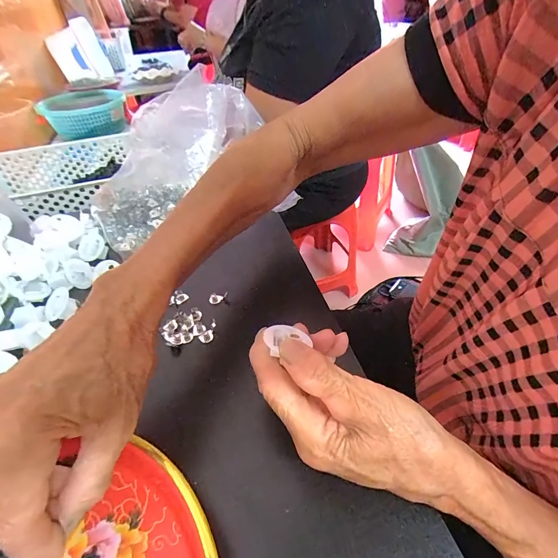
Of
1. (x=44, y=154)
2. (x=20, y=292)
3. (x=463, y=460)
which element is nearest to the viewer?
(x=463, y=460)

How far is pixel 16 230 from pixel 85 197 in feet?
0.520

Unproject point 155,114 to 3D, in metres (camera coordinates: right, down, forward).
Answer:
(-0.176, -0.234, 0.449)

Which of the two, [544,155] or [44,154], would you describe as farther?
[44,154]

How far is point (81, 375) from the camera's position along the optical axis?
153mm

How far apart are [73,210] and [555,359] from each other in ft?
2.072

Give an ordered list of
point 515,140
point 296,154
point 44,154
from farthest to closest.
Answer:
point 44,154, point 296,154, point 515,140

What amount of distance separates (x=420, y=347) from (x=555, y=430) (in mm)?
205

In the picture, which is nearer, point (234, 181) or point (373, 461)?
point (373, 461)

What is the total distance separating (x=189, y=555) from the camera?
174 mm

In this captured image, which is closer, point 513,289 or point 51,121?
point 513,289

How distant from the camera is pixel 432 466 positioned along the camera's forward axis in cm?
15.5

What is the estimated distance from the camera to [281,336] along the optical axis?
21.5 cm

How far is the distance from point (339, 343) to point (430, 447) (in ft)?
0.279

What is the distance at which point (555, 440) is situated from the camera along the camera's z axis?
0.189 meters

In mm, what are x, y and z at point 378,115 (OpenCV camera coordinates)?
(75, -123, 238)

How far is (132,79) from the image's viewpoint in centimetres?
122.7

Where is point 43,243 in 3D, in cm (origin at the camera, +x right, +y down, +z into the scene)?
(-26.7, -4.0, 35.7)

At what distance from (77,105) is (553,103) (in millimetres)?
1382

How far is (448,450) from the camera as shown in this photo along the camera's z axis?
159 millimetres

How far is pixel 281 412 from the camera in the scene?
0.184 meters

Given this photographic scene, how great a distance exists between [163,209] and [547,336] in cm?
42.5

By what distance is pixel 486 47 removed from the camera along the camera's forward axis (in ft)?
0.623
